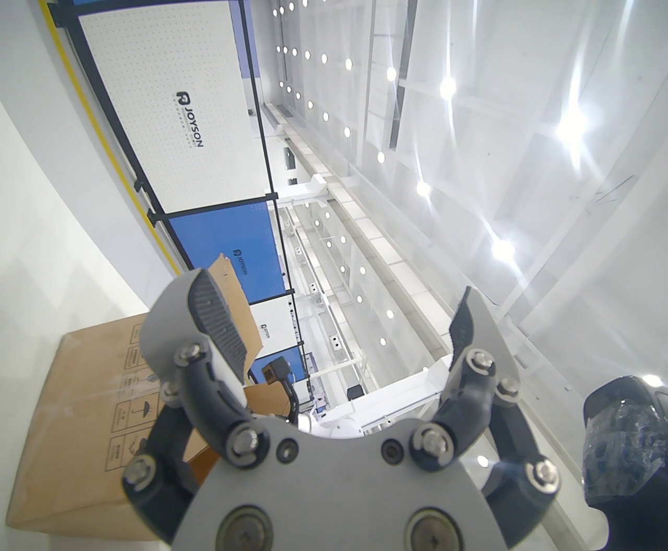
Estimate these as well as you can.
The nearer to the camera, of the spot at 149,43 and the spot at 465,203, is the spot at 149,43.
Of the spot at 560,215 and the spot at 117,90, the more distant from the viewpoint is the spot at 560,215.
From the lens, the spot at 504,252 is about 6.21 metres away.
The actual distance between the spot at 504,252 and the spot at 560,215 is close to 1.48 metres.
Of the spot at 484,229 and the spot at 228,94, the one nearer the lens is the spot at 228,94.
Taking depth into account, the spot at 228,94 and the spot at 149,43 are 0.57 metres apart.
